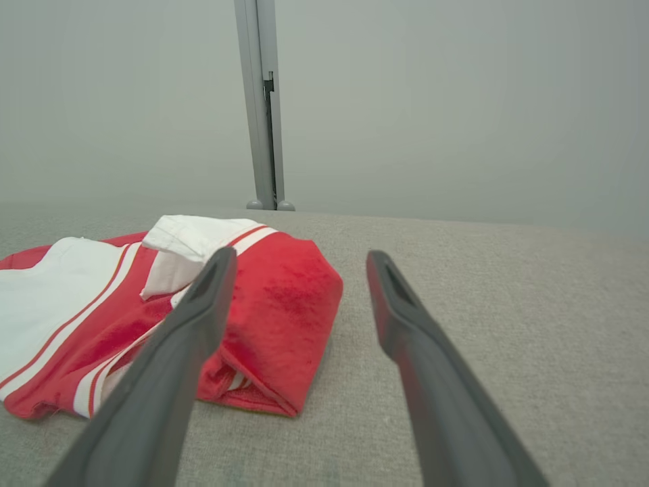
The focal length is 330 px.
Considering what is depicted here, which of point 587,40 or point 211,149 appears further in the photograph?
point 211,149

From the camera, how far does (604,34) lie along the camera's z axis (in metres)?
0.49

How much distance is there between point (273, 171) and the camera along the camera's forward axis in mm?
703

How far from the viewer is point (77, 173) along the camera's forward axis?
735 mm

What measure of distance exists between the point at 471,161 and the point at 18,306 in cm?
66.7

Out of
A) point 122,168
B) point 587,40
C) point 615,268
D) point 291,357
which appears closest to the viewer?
point 291,357

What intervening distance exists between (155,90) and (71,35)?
187 mm

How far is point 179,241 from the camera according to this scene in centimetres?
20.4

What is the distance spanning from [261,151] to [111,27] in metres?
0.35

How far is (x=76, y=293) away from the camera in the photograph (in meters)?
0.24

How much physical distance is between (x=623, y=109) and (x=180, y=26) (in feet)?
2.50

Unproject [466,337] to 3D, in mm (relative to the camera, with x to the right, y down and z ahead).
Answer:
(101, 67, 239)

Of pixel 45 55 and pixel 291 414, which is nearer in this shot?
pixel 291 414

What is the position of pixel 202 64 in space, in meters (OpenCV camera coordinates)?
(-0.226, -0.332, 0.588)

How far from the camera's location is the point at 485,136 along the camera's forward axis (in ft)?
1.95

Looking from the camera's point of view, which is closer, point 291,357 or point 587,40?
point 291,357

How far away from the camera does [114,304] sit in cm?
23.3

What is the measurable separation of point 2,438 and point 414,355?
0.783 feet

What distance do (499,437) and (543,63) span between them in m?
0.65

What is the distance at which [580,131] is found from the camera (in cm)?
56.5

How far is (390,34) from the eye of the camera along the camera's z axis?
1.756 feet

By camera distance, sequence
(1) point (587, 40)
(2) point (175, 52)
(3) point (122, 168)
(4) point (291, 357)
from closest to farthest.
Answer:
(4) point (291, 357) < (1) point (587, 40) < (2) point (175, 52) < (3) point (122, 168)

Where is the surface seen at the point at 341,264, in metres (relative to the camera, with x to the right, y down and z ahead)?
(0.016, 0.019, 0.311)
